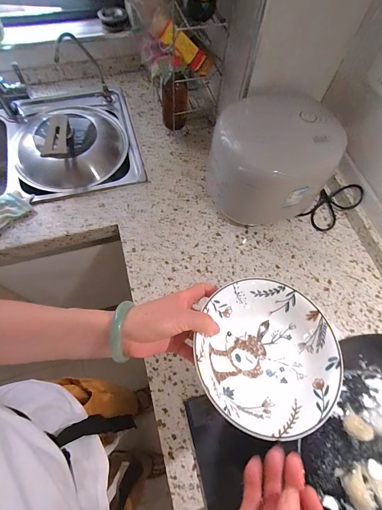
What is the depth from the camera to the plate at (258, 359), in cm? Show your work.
Edges: (266, 278), (266, 440)
Physical span parallel to the image plane ≈ 19.9 cm
Span in the image = 440 - 278 = 162 px
Focal length ≈ 270 px
Distance = focal length * physical span / span in the image = 270 * 19.9 / 162 = 33.2 cm
